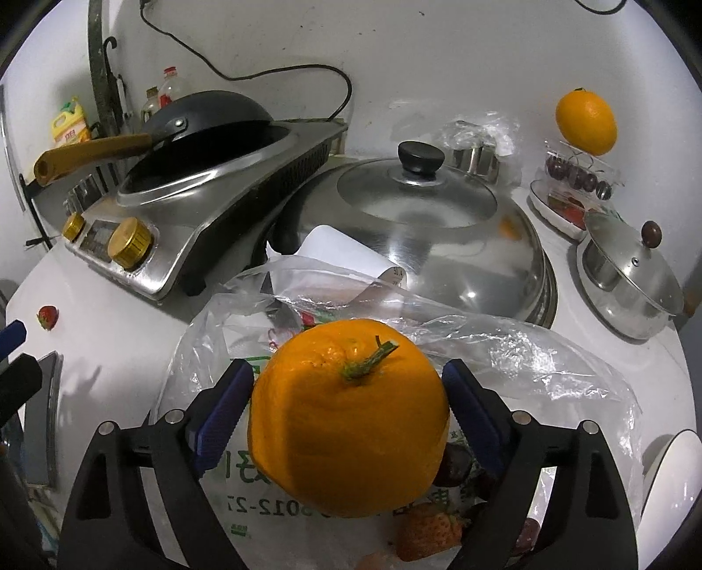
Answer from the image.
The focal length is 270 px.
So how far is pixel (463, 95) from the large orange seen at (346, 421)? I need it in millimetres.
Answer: 497
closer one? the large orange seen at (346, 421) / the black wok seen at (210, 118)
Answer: large orange
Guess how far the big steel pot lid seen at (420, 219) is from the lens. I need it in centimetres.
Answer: 20.1
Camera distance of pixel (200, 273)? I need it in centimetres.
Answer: 22.1
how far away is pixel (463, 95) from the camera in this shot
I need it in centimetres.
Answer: 34.4
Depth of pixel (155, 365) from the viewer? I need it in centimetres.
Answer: 17.8
